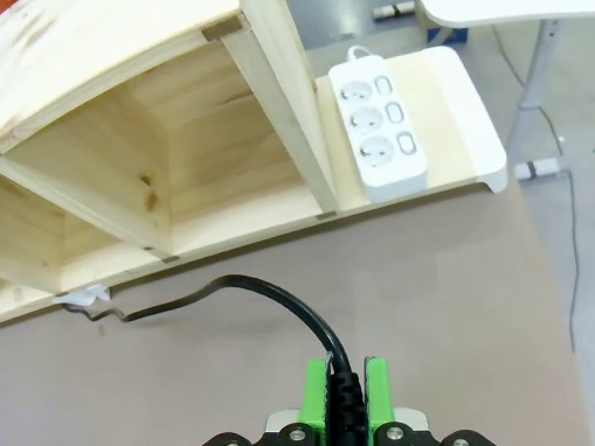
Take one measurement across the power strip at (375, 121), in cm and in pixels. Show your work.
Actual span ≈ 6.7 cm
Opposite edges: (346, 131), (404, 113)
Span in the image = sqrt((404 - 346)^2 + (131 - 113)^2) = 61 px
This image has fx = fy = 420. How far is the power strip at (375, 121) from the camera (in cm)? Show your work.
Depth = focal length * actual span / span in the image = 420 * 6.7 / 61 = 46.1 cm
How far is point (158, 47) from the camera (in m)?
0.190
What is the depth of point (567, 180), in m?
1.373
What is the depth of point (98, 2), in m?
0.217
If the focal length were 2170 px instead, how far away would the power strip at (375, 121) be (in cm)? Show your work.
Depth = focal length * actual span / span in the image = 2170 * 6.7 / 61 = 238.3 cm
